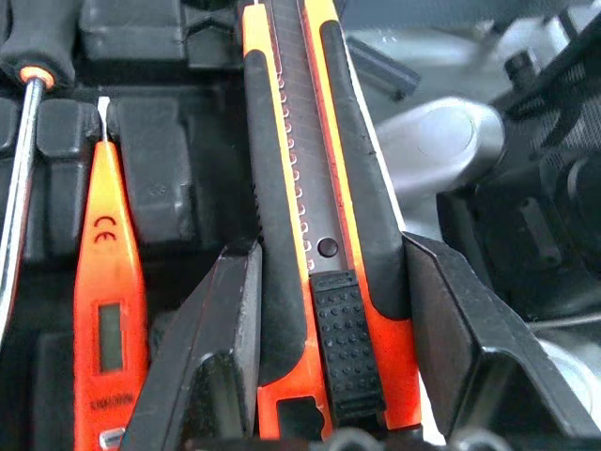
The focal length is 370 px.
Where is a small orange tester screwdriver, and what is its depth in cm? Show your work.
Position in the image: (109, 303)
Endpoints: (77, 274), (141, 273)
Span in pixels = sqrt((141 - 77)^2 + (274 - 273)^2) = 64 px
True span ≈ 1.6 cm
Distance = focal length * true span / span in pixels = 370 * 1.6 / 64 = 9.2 cm
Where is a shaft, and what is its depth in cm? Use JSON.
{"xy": [17, 206], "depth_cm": 9.7}
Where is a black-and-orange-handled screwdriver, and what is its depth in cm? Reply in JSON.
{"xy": [36, 51], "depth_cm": 11.3}
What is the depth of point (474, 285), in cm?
7.0
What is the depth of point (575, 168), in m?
0.299
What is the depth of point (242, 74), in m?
0.139
